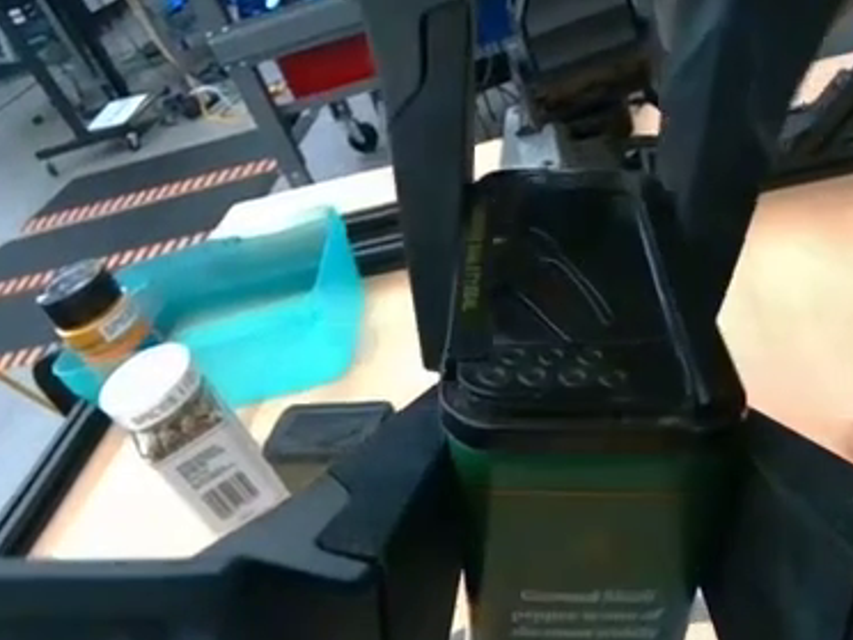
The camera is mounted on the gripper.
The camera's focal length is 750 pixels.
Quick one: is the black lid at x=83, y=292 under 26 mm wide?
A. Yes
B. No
B

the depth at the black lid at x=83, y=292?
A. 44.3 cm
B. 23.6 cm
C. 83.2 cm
A

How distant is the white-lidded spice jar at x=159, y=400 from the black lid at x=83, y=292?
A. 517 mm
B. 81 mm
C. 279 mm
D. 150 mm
D

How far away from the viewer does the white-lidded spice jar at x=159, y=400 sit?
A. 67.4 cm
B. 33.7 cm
B

